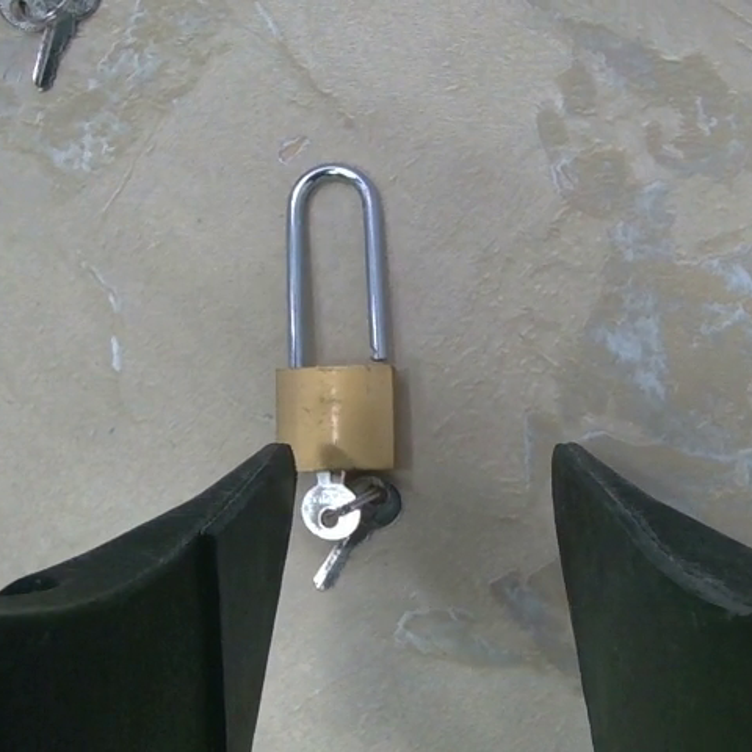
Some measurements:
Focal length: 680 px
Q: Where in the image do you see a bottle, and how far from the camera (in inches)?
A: I can't answer that: there isn't a bottle in the photo.
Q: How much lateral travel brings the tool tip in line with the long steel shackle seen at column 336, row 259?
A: I'd say 0.9 inches left.
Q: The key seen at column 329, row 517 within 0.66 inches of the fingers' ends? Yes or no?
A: No
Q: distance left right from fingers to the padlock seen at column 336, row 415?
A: It's 0.8 inches left.
